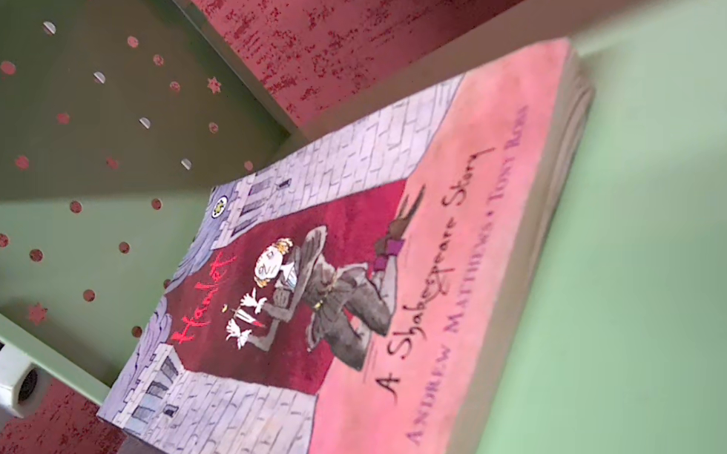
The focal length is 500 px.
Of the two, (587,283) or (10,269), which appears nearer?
(587,283)

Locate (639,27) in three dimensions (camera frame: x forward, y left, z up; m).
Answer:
(0.154, -0.074, 0.049)

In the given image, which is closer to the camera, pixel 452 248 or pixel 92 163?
pixel 452 248

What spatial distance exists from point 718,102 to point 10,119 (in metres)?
0.267

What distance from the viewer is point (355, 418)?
111 millimetres

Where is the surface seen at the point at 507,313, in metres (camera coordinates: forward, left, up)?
(0.108, -0.029, -0.018)

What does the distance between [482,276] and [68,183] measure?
0.219 metres

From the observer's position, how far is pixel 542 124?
0.427 ft

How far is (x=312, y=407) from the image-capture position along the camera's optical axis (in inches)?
4.82

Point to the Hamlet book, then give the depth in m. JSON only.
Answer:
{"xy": [372, 326], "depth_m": 0.127}

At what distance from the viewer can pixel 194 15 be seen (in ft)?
0.997

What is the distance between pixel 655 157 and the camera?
0.118m

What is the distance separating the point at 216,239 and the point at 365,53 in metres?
0.297

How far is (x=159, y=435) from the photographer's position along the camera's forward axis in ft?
0.545

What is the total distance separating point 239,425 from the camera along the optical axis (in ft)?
0.457

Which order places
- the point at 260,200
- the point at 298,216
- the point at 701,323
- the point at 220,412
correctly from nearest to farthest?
1. the point at 701,323
2. the point at 220,412
3. the point at 298,216
4. the point at 260,200

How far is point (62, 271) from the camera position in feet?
0.758

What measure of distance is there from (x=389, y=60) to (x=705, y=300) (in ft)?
1.395
